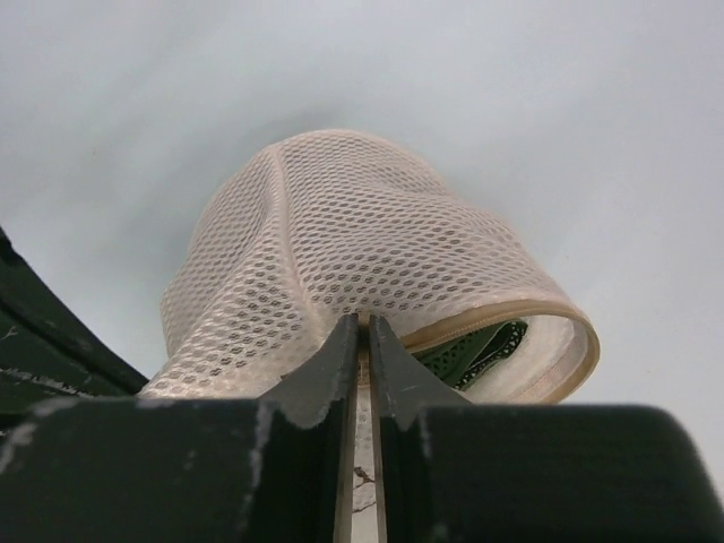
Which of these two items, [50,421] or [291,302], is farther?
[291,302]

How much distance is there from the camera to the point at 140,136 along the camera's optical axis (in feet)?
0.909

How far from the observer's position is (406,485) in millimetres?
43

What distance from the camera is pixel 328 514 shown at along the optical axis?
0.062 meters

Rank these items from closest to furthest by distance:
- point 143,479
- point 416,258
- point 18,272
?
point 143,479 → point 18,272 → point 416,258

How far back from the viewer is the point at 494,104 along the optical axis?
294 millimetres

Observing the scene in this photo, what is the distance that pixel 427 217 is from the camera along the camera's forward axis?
0.187 m

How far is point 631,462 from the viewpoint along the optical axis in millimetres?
31

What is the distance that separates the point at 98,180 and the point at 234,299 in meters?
0.174

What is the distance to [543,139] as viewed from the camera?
0.294 metres

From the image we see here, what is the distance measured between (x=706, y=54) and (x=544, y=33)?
4.79 inches

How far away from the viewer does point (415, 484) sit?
0.037 meters

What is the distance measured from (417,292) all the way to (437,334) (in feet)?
0.055

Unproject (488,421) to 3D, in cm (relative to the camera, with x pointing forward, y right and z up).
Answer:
(3.3, 0.9, -1.2)

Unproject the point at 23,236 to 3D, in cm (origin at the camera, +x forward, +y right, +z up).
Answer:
(26.6, -20.8, 2.0)

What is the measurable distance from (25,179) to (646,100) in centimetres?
41.3

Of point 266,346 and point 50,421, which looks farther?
point 266,346
